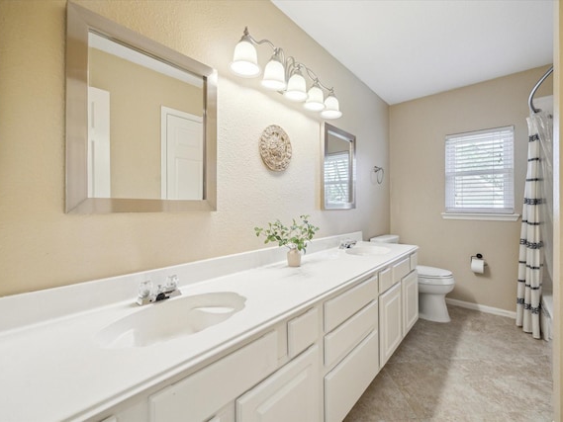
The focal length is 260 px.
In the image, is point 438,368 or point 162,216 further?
point 438,368

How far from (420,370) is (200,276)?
1.68 meters

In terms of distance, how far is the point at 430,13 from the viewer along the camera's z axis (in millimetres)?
1796

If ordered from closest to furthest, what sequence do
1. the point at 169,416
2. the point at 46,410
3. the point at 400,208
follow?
the point at 46,410, the point at 169,416, the point at 400,208

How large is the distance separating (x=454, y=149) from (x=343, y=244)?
1.94 meters

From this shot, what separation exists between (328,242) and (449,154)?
200 centimetres

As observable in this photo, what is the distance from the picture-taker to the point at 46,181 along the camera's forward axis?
0.89 metres

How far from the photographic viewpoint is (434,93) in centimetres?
303

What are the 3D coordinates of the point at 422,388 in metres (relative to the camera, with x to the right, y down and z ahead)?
(0.90, 1.13, 1.62)

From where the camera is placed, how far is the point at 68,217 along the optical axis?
3.08ft

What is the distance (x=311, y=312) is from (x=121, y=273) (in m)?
0.77

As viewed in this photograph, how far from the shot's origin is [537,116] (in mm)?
2197

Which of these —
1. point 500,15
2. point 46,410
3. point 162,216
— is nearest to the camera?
point 46,410

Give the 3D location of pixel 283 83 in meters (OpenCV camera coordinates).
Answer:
(0.01, -0.75, 1.54)

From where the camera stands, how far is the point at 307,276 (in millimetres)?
1359

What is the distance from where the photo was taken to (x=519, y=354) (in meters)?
1.96

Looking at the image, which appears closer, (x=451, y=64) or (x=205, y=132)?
(x=205, y=132)

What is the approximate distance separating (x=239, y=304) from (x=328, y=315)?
1.30 feet

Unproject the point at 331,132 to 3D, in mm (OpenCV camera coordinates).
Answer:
(443, -679, 2248)

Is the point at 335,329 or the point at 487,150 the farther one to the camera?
the point at 487,150

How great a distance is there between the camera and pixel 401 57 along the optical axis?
2336 mm

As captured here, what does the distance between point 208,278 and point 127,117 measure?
79 centimetres

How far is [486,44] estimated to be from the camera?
2.13 metres
